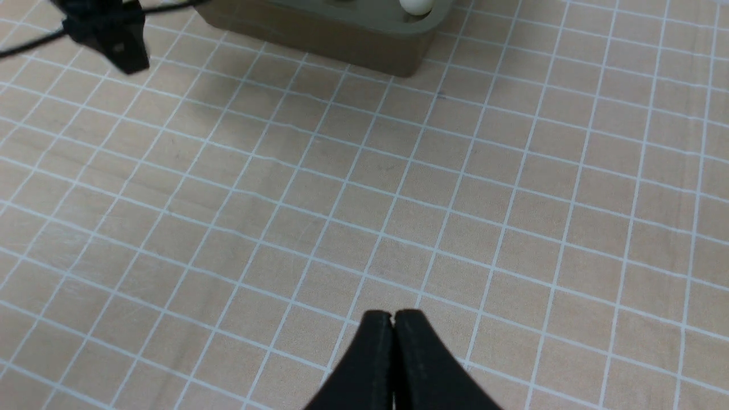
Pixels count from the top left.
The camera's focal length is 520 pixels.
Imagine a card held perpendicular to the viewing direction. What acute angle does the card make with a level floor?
29 deg
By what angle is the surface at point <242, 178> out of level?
0 deg
